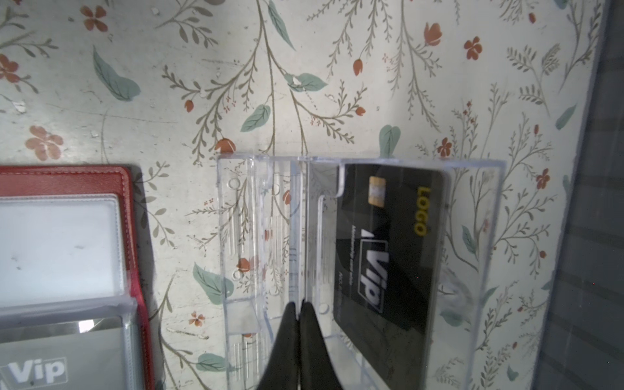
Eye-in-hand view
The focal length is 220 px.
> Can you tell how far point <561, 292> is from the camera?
Roughly 0.255 m.
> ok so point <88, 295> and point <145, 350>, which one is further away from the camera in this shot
Point <145, 350>.
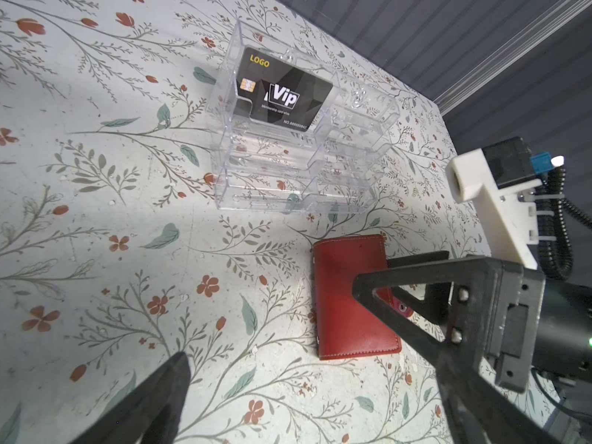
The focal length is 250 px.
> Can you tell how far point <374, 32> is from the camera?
Roughly 0.532 m.
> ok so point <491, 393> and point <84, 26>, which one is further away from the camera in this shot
Point <84, 26>.
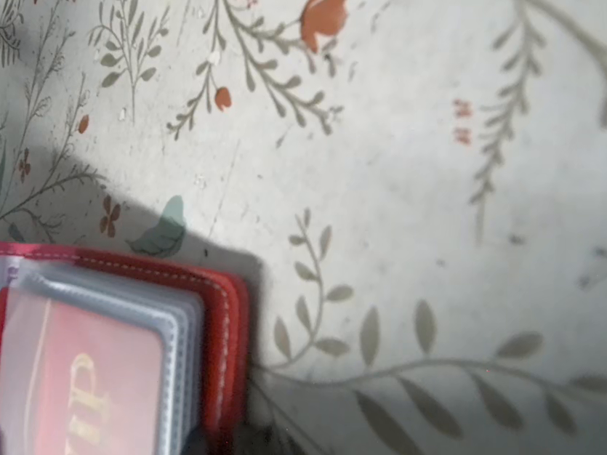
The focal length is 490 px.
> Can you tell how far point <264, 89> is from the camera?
Roughly 0.102 m.
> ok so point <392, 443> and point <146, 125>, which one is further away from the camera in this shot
Point <146, 125>.
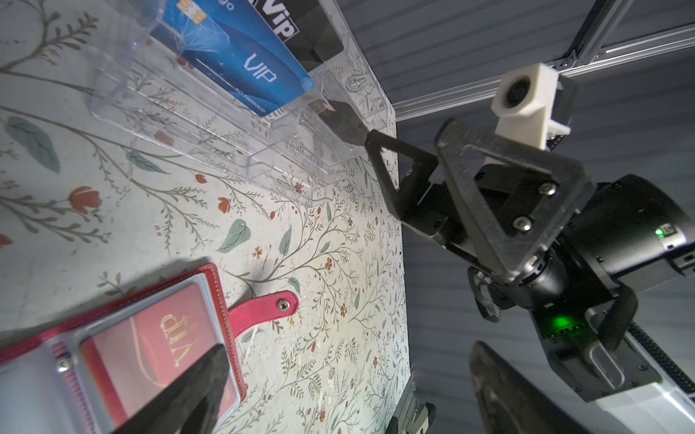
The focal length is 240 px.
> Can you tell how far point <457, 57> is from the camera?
Roughly 0.579 m.
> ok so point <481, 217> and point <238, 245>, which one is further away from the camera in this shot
Point <238, 245>.
